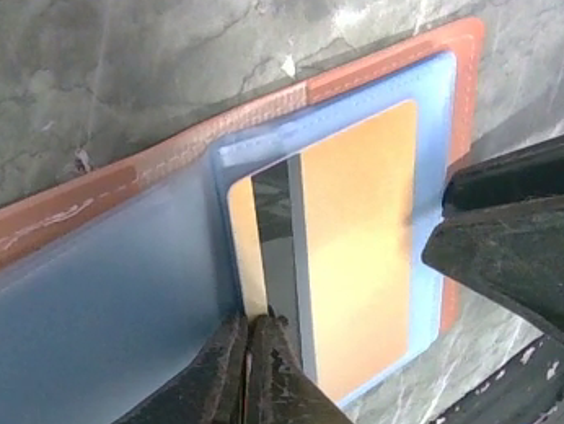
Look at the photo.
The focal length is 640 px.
What is the depth value of the point at <264, 15>? (Unit: inches) Leave out the unit.
5.0
please estimate depth for the point at <423, 172>
(Unit: inches) Leave out the unit.
6.7
distance from the point at <458, 305> to the point at <473, 46>? (Unit: inches) Leave out the unit.
3.7
Judge whether the point at <473, 46> lies more than 3.3 in away from the camera. Reply YES or NO.
YES
What's the depth of the point at <157, 224> in this frame? (Unit: inches) Leave out the unit.
5.0
